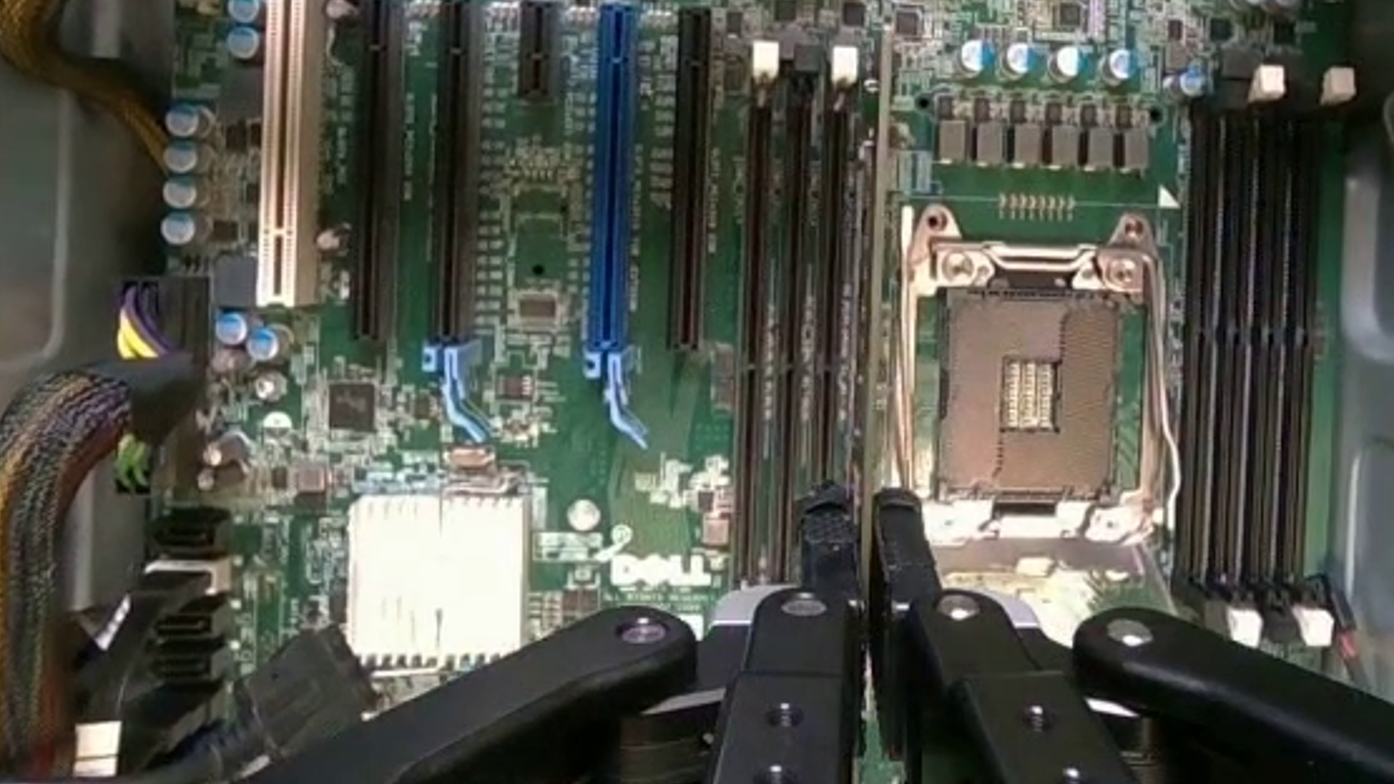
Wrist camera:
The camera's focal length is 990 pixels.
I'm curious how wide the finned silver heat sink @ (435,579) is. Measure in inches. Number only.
1.7
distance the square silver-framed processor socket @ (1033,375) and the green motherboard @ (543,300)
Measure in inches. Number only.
5.3
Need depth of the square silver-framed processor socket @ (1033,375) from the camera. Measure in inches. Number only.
10.8
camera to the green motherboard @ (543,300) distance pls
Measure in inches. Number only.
10.4
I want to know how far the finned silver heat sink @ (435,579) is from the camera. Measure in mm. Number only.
254
